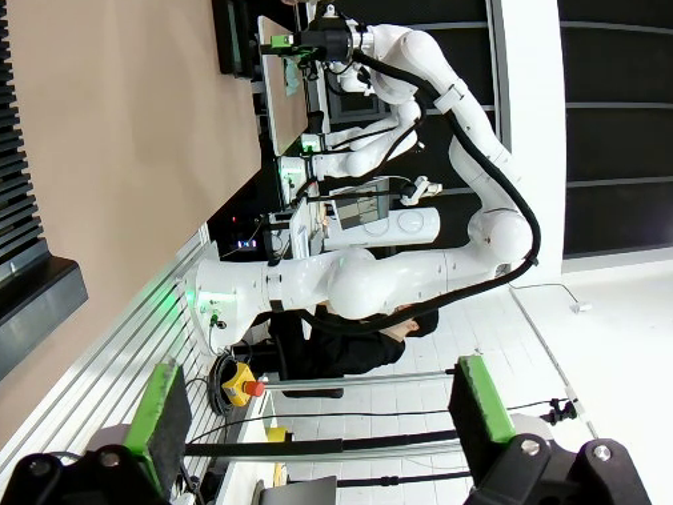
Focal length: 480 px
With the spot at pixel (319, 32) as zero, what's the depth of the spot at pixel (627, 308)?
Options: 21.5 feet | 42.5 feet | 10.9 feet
10.9 feet

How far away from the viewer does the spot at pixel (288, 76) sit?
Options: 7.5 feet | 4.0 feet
7.5 feet

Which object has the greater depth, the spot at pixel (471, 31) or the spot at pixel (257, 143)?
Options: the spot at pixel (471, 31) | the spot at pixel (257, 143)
the spot at pixel (471, 31)

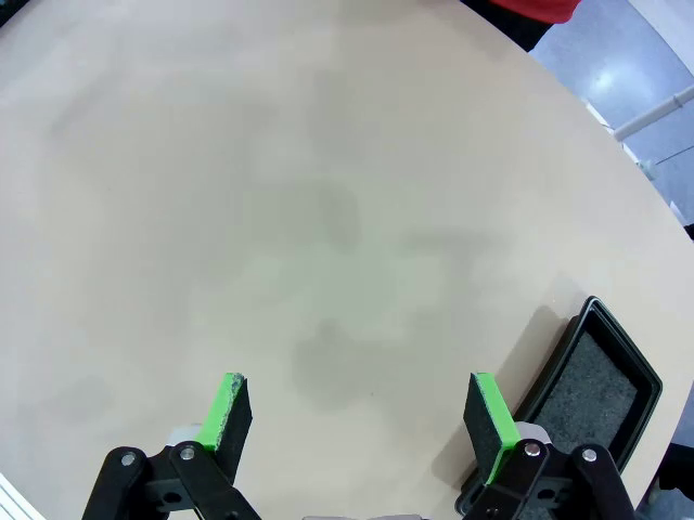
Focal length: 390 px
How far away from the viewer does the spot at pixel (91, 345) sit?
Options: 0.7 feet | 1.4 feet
0.7 feet

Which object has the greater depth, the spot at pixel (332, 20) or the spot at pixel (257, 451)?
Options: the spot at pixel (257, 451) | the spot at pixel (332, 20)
the spot at pixel (332, 20)

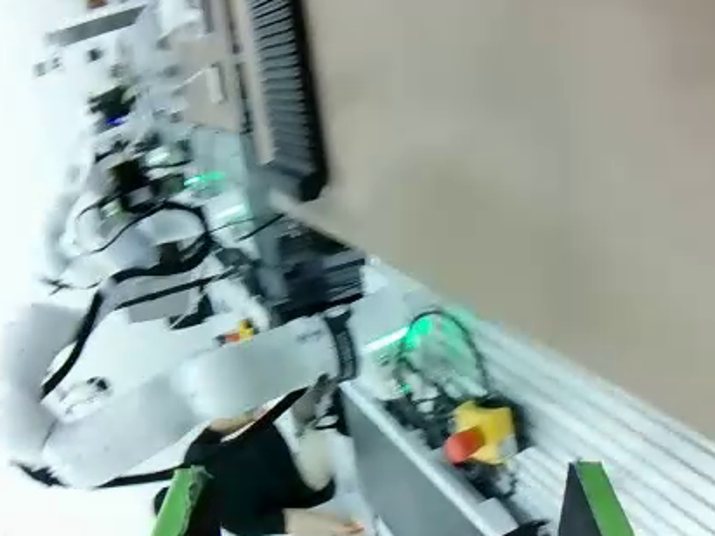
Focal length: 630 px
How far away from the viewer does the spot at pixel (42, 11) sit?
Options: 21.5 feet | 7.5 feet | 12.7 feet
12.7 feet

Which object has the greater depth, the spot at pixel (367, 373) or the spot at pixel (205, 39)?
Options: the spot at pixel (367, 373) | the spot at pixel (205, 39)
the spot at pixel (205, 39)

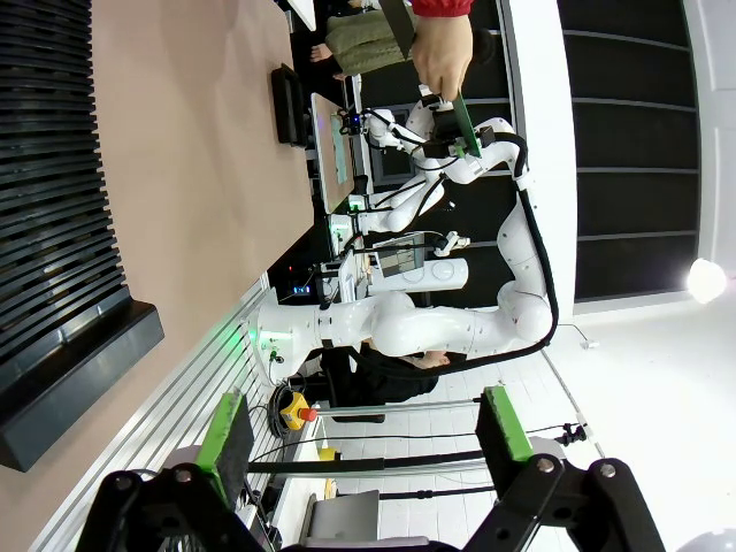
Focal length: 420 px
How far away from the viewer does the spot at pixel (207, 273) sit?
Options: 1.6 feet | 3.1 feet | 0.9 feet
1.6 feet

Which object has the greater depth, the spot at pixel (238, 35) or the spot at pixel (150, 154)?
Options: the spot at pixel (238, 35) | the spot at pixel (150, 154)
the spot at pixel (238, 35)

